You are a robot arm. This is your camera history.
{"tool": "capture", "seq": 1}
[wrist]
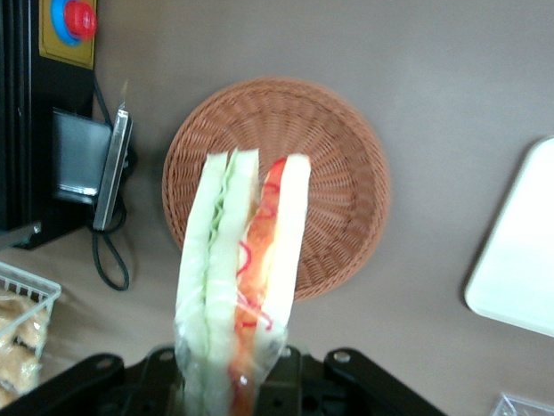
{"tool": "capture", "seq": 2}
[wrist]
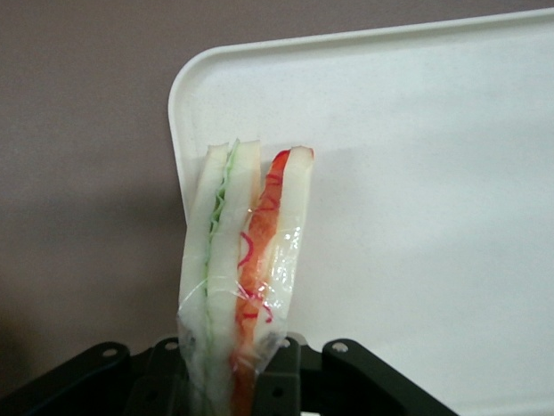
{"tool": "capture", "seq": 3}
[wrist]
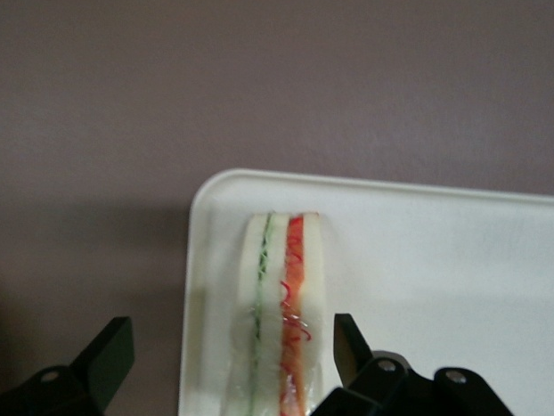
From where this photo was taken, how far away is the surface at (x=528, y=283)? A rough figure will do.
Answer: Approx. 24 cm
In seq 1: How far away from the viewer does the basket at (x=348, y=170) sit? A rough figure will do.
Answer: Approx. 47 cm
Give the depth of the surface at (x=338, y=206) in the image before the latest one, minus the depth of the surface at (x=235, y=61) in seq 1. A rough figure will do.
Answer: -25 cm
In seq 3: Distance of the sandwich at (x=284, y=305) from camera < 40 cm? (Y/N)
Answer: Y
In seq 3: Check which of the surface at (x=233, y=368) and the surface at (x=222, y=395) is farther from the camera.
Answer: The surface at (x=222, y=395)
